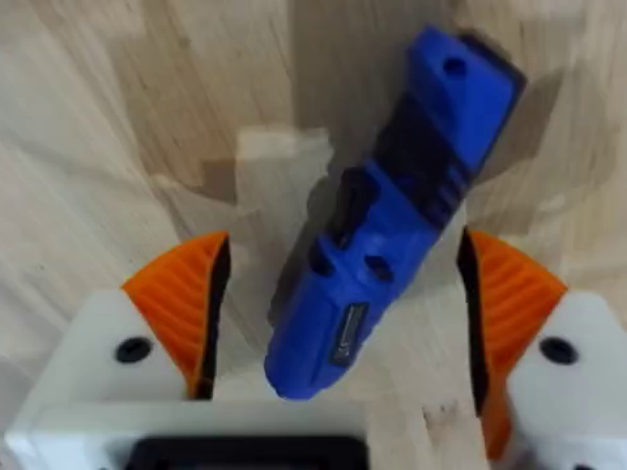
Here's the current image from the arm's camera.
**I need to know if point (209, 222) is closer than 50 centimetres to the camera.**
yes

**Looking at this photo, what's the depth of point (374, 193)?**
roughly 19.4 centimetres

**What's the depth to point (562, 180)?**
roughly 21.6 centimetres

**Camera-to-point (448, 230) range?**
roughly 23.5 centimetres

**Compute the depth of point (529, 307) in camera coordinates.**
roughly 15.2 centimetres

**What's the camera depth reading for point (340, 136)?**
roughly 20.1 centimetres

**Please give distance of point (209, 222) from point (241, 250).**
roughly 2.2 centimetres

**What distance separates point (241, 250) from the camera?**
roughly 24.4 centimetres

